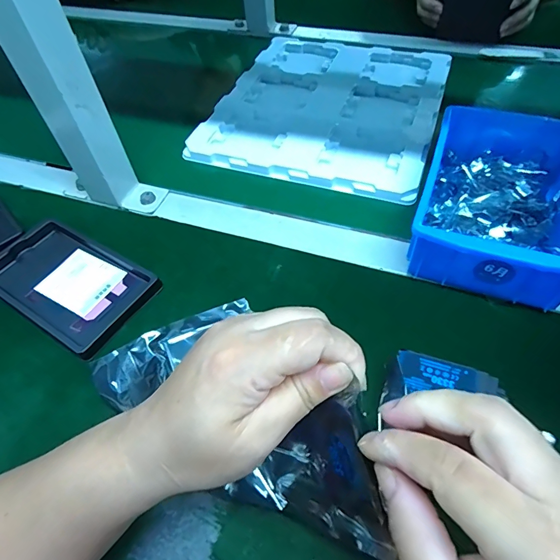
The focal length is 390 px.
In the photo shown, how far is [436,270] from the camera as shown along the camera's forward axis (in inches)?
13.15

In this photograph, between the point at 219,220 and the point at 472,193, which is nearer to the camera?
the point at 472,193

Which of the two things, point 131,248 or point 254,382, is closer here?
point 254,382

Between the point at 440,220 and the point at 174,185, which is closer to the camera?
the point at 440,220

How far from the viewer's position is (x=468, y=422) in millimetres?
148

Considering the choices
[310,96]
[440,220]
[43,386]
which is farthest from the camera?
[310,96]

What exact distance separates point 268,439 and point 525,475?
0.307 ft

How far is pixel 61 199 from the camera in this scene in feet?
1.472

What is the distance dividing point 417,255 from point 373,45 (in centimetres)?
45.9

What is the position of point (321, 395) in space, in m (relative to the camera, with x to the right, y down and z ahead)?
(0.018, 0.051, 0.175)

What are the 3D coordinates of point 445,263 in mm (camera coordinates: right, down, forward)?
(137, -14, 325)

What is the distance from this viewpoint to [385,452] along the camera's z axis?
0.156 meters

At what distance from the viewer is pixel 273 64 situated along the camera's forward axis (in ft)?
2.027

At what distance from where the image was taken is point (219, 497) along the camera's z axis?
25.6 cm

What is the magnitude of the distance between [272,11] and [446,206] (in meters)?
0.540

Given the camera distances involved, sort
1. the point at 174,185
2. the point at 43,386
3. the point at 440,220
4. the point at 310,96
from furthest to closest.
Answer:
the point at 310,96, the point at 174,185, the point at 440,220, the point at 43,386

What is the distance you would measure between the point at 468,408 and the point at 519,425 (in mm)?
17

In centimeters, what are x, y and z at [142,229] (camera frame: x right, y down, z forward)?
(-14.4, -5.3, 41.1)

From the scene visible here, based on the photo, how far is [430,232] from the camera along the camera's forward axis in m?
0.304

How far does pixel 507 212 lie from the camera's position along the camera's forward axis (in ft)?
1.168

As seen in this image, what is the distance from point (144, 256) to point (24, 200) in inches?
7.50

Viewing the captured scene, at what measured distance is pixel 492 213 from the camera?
14.10 inches

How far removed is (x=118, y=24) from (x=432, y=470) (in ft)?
3.088
